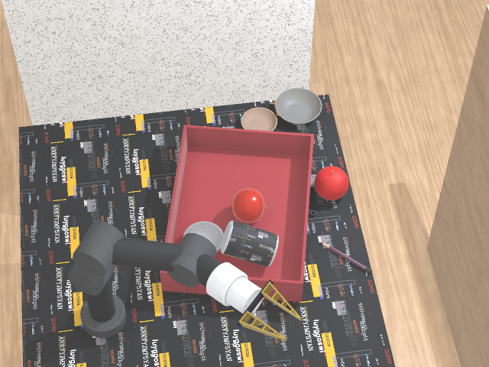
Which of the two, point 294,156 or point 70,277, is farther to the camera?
point 294,156

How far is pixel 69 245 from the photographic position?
2.374 metres

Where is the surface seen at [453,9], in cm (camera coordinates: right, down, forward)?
(75.9, -63.1, 391.0)

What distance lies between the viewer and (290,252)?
2.358m

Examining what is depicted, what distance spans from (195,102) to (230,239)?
0.810 m

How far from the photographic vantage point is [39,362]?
86.79 inches

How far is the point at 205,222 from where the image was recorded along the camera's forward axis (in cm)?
237.4

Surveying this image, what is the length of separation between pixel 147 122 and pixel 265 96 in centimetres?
53.0

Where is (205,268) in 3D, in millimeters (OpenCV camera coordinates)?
(-74, 160, 2016)

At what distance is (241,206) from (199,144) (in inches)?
9.69

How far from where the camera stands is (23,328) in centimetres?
225.1

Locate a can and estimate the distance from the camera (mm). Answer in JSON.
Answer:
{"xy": [249, 243], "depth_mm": 2274}

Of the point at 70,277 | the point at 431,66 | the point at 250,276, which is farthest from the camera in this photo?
the point at 431,66

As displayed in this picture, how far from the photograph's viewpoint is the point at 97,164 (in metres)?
2.508

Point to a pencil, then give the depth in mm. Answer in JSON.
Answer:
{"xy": [348, 258], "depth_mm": 2342}

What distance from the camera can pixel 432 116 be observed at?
3.609m

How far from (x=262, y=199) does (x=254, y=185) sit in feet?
0.334

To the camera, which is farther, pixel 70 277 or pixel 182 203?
pixel 182 203

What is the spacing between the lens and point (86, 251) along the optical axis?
1.980 meters
